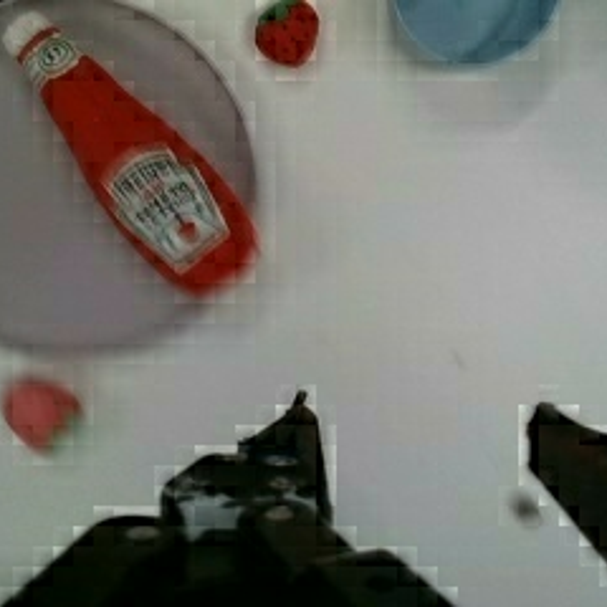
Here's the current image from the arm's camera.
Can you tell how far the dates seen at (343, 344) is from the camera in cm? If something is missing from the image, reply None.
None
Where in the image can you see the red plastic ketchup? If something is missing from the image, reply None.
(132, 175)
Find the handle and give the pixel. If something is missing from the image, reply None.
None
